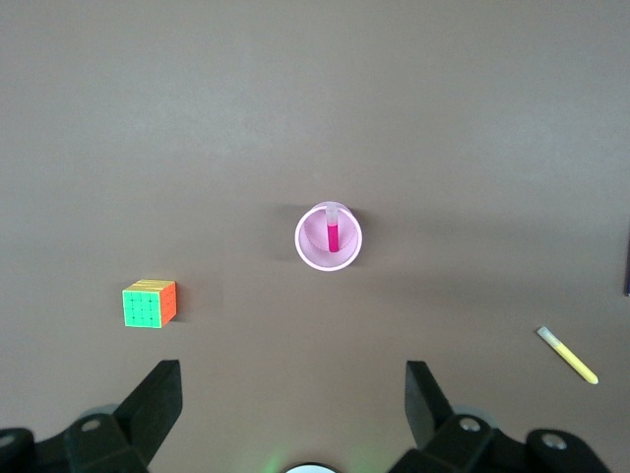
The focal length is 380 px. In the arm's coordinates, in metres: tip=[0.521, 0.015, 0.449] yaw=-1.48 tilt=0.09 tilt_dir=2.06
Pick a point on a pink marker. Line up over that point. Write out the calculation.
Pink marker: pixel (331, 211)
Spot straight below the gripper: (333, 247)
Error right in the picture ≈ 0.001 m
Error up in the picture ≈ 0.059 m
Picture right, in the arm's axes = (cos(yaw), sin(yaw)) = (cos(-1.48), sin(-1.48)) = (0.091, -0.996)
Picture up, in the arm's axes = (-sin(yaw), cos(yaw)) = (0.996, 0.091)
Move = error right · picture right + error up · picture up = 0.001 · (0.091, -0.996) + 0.059 · (0.996, 0.091) = (0.059, 0.004) m
Goal = tip + move = (0.521, 0.015) + (0.059, 0.004) = (0.580, 0.019) m
Distance to move = √(0.059² + 0.004²) = 0.059 m
Lined up already (within 0.02 m)? 0.059 ≥ 0.02, so no
